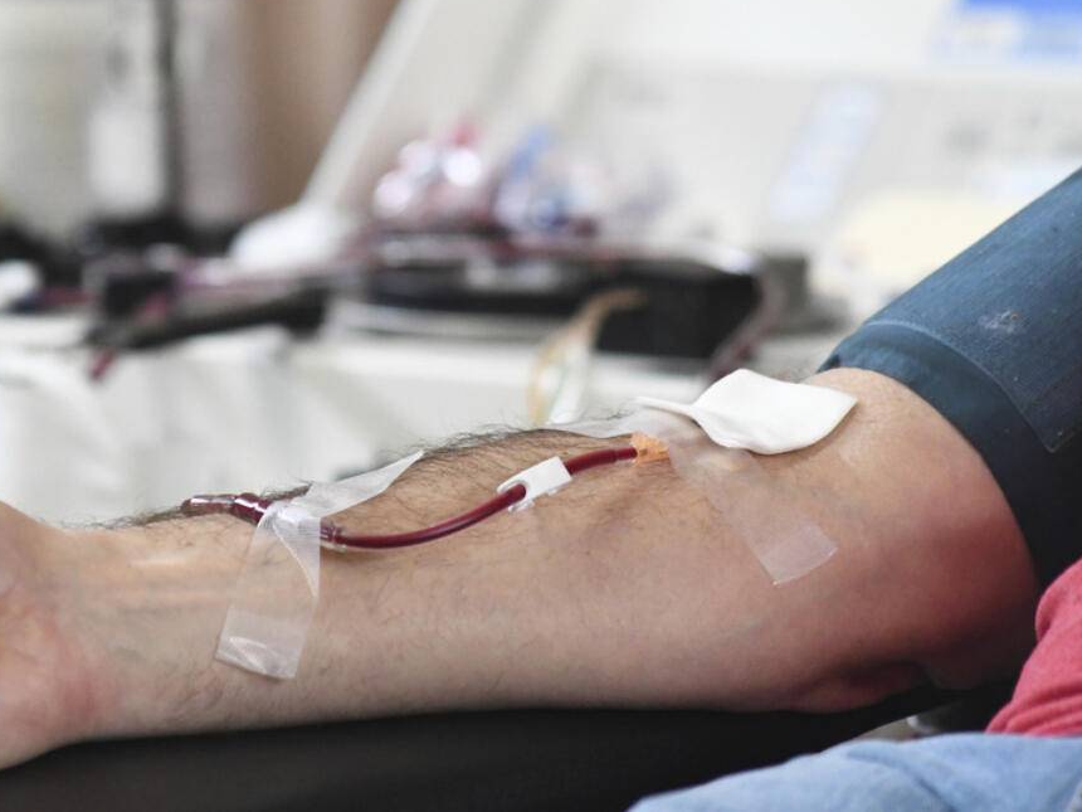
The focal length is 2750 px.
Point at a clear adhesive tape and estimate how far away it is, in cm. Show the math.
Pixel: (731, 491)
Endpoints: (574, 423), (824, 562)
Size in the image = sqrt((824 - 574)^2 + (562 - 423)^2) = 286 px
True size: about 7.7 cm
Distance from the camera = focal length * true size / size in the image = 2750 * 7.7 / 286 = 74.0 cm
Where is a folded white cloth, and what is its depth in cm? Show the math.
Pixel: (763, 412)
Endpoints: (635, 402), (846, 414)
Size in the image = sqrt((846 - 635)^2 + (414 - 402)^2) = 211 px
True size: about 5.8 cm
Distance from the camera = focal length * true size / size in the image = 2750 * 5.8 / 211 = 75.6 cm
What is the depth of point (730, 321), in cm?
96.2
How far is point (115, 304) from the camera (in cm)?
103.8
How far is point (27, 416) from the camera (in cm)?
92.4
